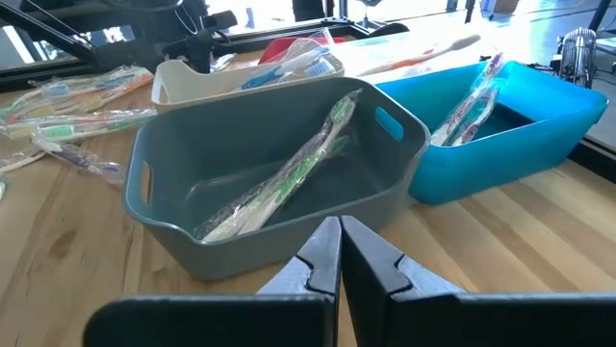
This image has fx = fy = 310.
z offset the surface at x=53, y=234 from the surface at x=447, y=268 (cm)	4.9
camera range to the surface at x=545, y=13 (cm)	376.0
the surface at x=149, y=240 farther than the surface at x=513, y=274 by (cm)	4.3
